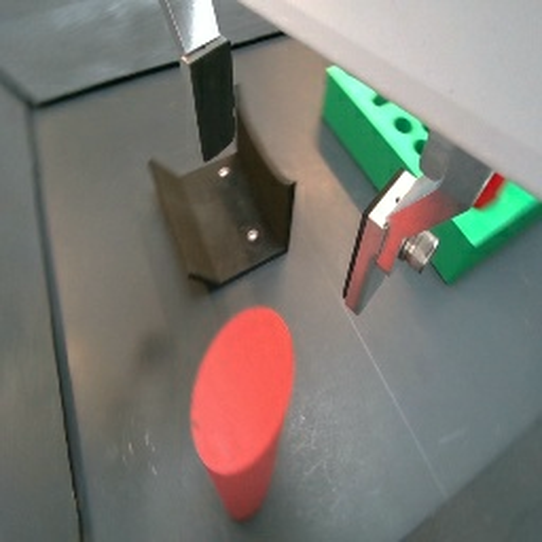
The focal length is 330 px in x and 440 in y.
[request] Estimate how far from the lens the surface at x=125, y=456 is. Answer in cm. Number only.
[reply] 25.7
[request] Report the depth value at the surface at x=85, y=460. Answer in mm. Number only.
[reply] 254
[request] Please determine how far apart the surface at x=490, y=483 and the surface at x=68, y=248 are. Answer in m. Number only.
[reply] 0.404
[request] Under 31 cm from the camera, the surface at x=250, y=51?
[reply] no
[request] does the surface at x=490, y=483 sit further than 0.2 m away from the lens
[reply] yes
